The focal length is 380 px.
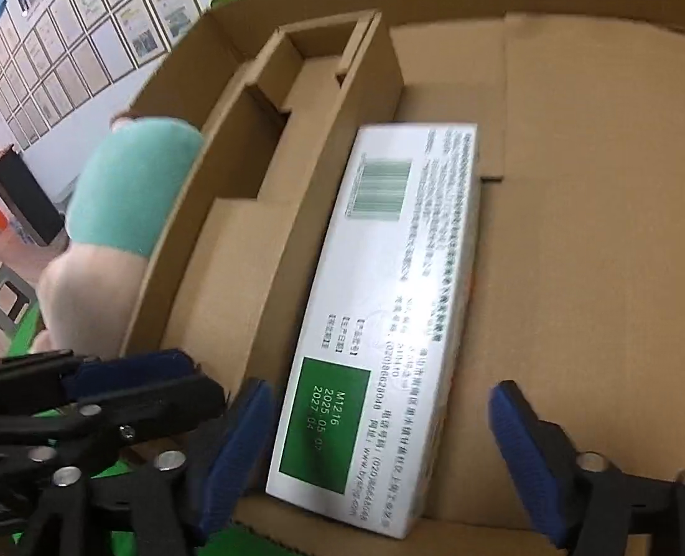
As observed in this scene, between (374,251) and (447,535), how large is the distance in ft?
0.402

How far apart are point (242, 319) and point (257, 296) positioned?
1.3 centimetres

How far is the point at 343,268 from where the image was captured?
0.541ft

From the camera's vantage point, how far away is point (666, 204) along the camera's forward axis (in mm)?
143

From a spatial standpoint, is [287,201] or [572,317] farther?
[287,201]

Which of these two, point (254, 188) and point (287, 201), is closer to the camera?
point (287, 201)

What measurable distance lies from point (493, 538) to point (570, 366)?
3.16 inches

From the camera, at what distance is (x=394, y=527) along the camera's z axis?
0.393ft

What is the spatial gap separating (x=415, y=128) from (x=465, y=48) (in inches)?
4.78

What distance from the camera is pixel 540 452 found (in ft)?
0.246

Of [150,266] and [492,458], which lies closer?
[492,458]

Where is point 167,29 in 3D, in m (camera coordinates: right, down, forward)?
(-0.685, -0.918, 1.104)

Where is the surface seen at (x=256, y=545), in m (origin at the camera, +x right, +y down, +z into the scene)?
(-0.048, 0.136, 0.158)

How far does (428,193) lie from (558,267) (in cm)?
7.0

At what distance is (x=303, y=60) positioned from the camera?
0.231 m

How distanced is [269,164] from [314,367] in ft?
0.452

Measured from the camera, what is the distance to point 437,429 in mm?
143

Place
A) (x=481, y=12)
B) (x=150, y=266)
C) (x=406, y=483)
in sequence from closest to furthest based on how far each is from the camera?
(x=406, y=483) < (x=150, y=266) < (x=481, y=12)

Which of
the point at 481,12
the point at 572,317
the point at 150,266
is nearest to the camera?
the point at 572,317

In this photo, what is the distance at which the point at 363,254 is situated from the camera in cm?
16.4

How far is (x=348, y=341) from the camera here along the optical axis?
6.03 inches

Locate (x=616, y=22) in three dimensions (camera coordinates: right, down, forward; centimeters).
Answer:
(19.7, -19.3, 18.1)

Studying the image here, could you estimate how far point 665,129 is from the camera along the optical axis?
153 mm
